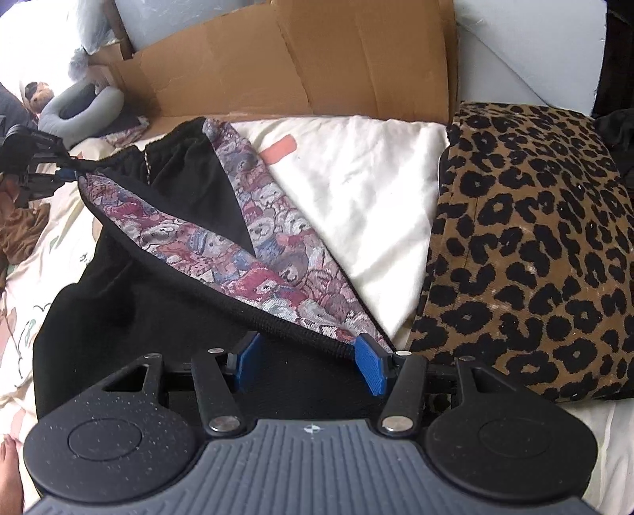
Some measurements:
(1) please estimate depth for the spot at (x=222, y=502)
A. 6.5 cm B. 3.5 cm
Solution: B
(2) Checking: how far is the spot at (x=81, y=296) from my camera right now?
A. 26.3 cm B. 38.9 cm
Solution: A
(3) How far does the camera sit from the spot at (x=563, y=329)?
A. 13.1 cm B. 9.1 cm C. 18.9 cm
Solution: A
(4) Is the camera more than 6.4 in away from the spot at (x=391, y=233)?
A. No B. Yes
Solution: B
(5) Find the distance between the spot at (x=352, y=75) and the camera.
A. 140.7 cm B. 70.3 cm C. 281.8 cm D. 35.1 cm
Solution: D
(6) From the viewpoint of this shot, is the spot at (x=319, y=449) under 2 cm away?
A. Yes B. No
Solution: B
